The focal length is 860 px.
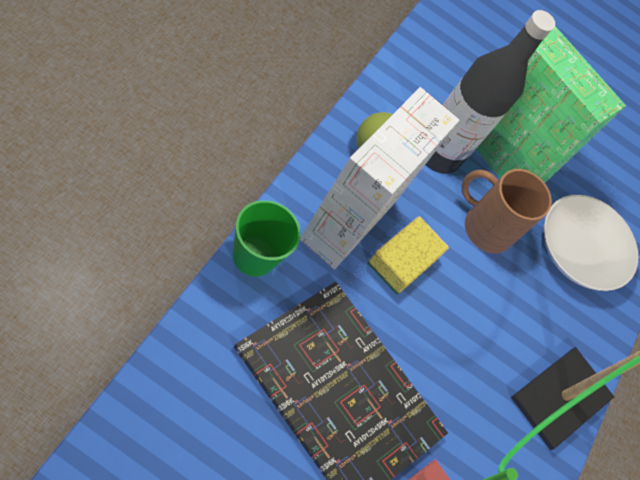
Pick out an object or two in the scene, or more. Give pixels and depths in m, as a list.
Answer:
- mug (495, 215): 1.157 m
- bottle (488, 93): 1.097 m

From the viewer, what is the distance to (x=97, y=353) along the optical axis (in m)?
1.822

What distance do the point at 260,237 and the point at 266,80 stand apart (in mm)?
1234

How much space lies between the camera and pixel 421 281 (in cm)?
116.8

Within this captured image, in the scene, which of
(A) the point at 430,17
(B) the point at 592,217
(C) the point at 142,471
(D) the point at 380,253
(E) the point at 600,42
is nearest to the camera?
(C) the point at 142,471

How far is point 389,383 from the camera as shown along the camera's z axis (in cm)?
107.4

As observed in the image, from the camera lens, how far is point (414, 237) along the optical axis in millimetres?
1151

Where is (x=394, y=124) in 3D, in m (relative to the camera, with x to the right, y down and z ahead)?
(0.087, -0.135, 1.000)

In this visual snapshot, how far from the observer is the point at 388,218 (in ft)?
3.928

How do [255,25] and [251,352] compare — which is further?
[255,25]

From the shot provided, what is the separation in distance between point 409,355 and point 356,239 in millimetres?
176

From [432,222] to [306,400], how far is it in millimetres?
336

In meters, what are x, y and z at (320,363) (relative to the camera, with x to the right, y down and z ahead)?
(0.001, 0.153, 1.058)

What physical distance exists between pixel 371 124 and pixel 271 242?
8.78 inches

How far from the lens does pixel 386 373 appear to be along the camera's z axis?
3.540ft

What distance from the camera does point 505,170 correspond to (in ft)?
4.170

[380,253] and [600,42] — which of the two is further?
[600,42]

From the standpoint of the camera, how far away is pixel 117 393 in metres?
0.980
